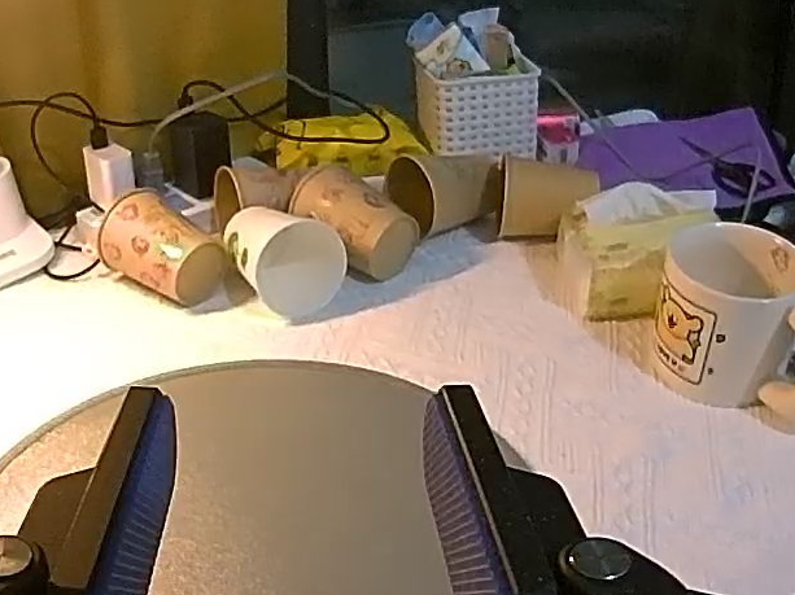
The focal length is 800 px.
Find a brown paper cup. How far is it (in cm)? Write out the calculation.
Position in the image: (376, 235)
Edge pixels: (301, 179), (406, 262)
Size in pixels = sqrt((406 - 301)**2 + (262 - 179)**2) = 134 px
Actual size ~ 10.3 cm
Depth = focal length * actual size / size in pixels = 800 * 10.3 / 134 = 61.5 cm
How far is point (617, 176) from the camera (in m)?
0.664
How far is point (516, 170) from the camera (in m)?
0.620
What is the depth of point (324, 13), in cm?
75.7
